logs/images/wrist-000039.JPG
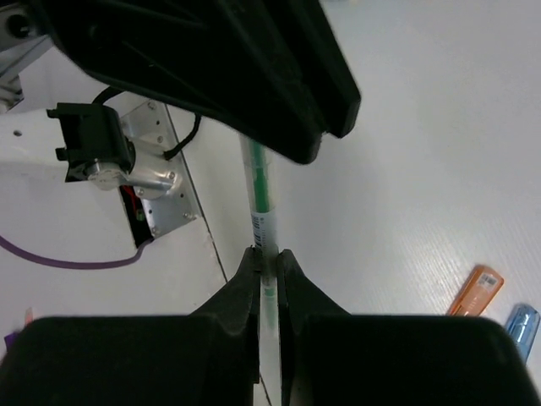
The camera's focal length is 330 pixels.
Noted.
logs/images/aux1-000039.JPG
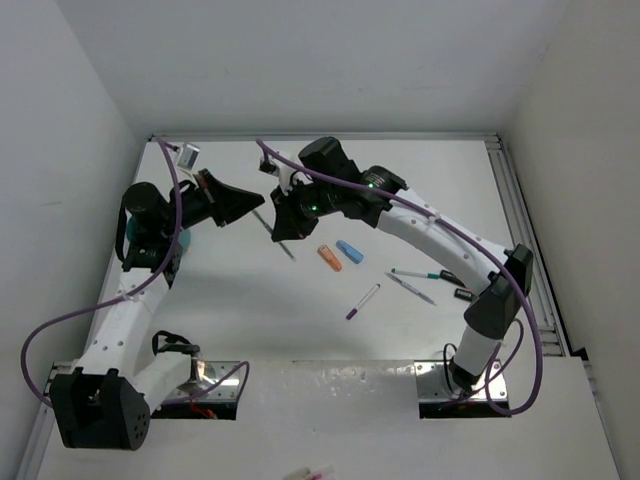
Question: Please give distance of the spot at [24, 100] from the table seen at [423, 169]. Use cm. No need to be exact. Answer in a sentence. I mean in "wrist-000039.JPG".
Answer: The spot at [24, 100] and the table seen at [423, 169] sit about 69 centimeters from each other.

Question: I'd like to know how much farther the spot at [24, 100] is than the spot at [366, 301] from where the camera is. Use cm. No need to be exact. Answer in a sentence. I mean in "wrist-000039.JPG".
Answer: Relative to the camera, the spot at [24, 100] is deeper than the spot at [366, 301] by 21 centimeters.

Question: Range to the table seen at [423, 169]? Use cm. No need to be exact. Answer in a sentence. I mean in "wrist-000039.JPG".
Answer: The z-distance from the camera to the table seen at [423, 169] is 38 centimeters.

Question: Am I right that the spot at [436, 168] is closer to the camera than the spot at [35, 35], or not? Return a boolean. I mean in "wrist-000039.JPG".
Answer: False

